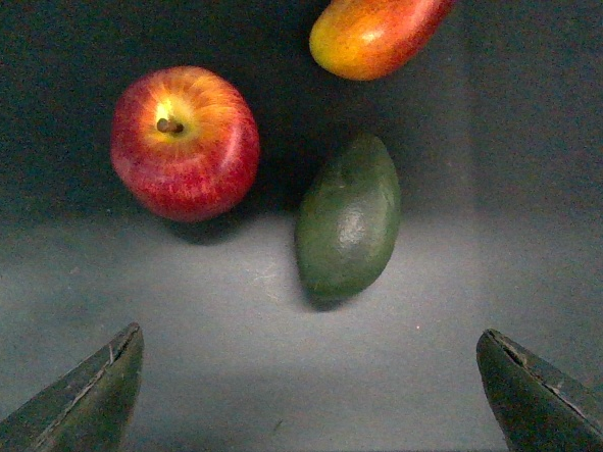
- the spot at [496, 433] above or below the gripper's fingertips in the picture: below
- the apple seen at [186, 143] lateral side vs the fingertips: left
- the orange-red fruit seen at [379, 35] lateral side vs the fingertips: right
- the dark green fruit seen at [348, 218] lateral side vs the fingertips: right
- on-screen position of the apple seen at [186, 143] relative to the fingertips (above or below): above
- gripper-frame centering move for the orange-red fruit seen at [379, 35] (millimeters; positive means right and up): 48, 61
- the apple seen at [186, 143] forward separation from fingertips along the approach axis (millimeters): 116
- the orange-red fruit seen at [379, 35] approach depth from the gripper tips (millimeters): 175
